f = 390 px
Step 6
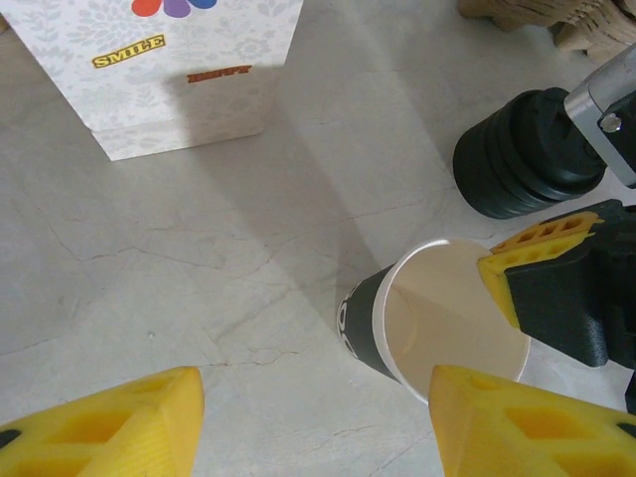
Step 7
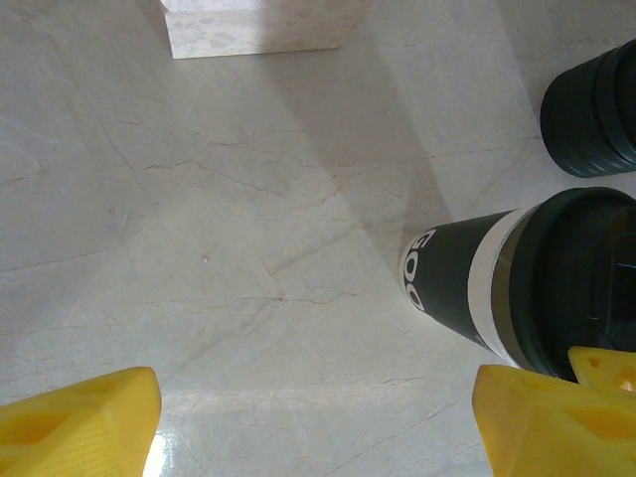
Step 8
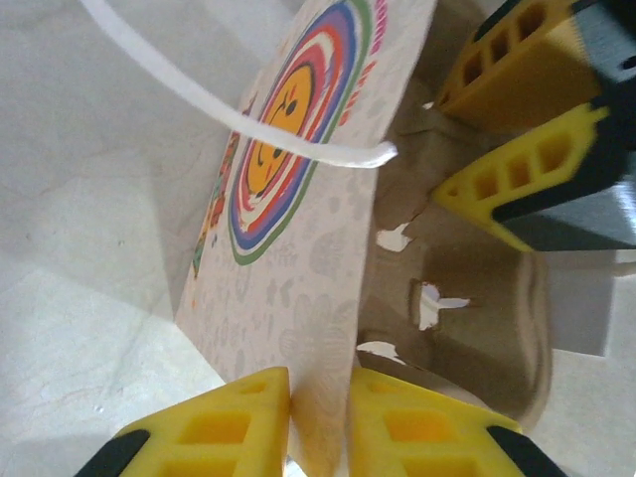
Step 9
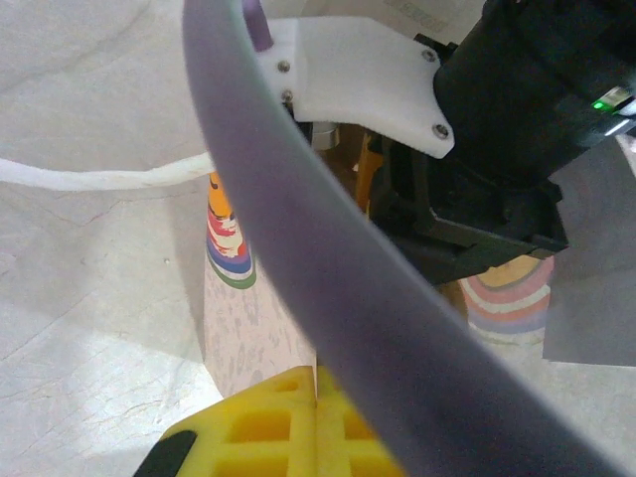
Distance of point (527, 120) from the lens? 12.0 centimeters.
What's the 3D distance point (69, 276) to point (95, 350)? 5.9 centimeters.
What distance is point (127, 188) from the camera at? 31.6 centimeters.
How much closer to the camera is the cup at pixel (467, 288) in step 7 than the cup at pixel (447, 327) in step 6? 7.9 centimeters.
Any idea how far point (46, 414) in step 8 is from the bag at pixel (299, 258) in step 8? 26.8 centimeters.
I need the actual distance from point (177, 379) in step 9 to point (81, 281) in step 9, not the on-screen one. 10.5 centimeters.
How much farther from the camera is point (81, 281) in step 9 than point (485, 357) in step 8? 14.3 centimeters.
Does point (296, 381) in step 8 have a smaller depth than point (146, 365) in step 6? Yes.
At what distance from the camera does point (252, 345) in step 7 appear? 25.0 centimeters.
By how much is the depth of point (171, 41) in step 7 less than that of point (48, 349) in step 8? 6.3 centimeters.
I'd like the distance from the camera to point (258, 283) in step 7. 25.1 centimeters.
